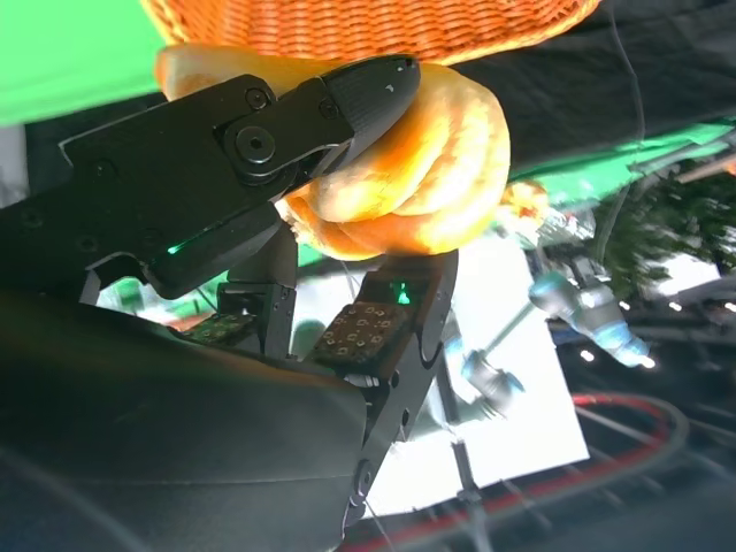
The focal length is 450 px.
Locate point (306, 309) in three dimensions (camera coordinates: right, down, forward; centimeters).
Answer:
(-29.7, 15.6, 199.3)

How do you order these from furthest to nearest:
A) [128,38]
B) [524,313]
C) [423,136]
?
[524,313] > [128,38] > [423,136]

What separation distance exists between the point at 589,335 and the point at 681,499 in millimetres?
4083

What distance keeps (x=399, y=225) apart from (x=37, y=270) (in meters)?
0.080

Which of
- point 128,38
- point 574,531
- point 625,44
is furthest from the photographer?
point 574,531

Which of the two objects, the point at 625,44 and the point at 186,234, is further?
the point at 625,44

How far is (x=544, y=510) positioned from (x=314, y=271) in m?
3.921

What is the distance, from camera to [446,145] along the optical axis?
0.363ft

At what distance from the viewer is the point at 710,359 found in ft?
17.528

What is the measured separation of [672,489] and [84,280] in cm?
529.0

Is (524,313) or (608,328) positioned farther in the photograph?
(524,313)

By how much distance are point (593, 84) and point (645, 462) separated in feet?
15.937

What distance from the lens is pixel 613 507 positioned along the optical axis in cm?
398.3

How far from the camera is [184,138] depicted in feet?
0.244

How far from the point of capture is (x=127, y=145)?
70mm

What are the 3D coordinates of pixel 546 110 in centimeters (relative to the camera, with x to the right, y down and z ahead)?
(31.9, -30.2, 81.7)

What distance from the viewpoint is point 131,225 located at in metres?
0.068

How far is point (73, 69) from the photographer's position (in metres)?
0.343

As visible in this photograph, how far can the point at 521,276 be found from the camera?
1.950 meters

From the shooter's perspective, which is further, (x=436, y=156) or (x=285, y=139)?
(x=436, y=156)

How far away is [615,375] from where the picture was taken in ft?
18.515

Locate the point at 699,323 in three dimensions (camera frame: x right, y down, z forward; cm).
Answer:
(396.6, 59.4, 537.4)

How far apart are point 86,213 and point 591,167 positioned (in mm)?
960
